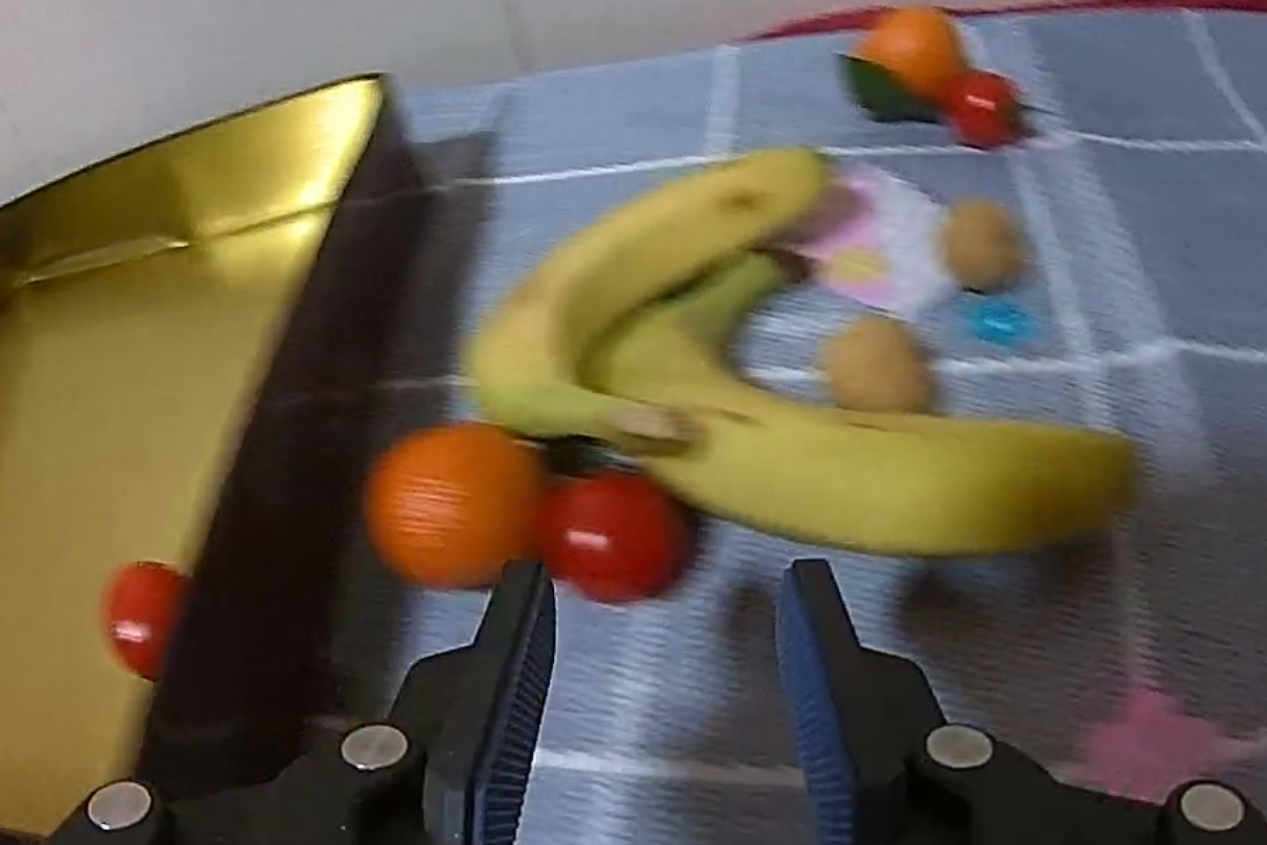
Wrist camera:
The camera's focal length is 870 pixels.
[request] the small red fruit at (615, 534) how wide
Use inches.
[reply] I'd put it at 1.2 inches.
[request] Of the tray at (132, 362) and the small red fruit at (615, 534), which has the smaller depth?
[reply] the small red fruit
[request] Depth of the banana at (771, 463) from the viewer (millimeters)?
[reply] Estimated at 170 millimeters.
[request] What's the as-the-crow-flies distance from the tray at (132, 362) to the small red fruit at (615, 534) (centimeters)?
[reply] I get 23.3 centimeters.
